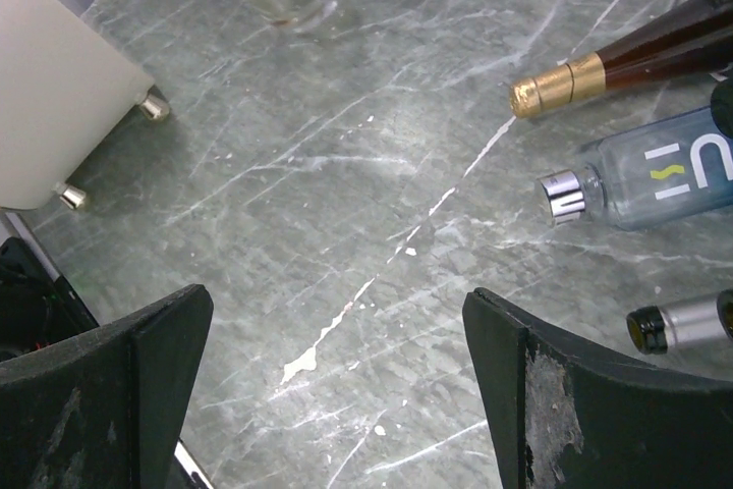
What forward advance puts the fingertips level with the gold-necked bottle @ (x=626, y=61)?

The remaining forward travel before the fingers are even with the gold-necked bottle @ (x=626, y=61) is 20.9 cm.

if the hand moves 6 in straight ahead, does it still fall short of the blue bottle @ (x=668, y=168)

no

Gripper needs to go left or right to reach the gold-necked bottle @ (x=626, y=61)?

In the photo, the gold-necked bottle @ (x=626, y=61) is found to the right of the gripper.

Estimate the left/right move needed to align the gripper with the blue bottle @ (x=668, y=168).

Centering the tool tip on the blue bottle @ (x=668, y=168) calls for a sideways translation of 19.0 cm right.

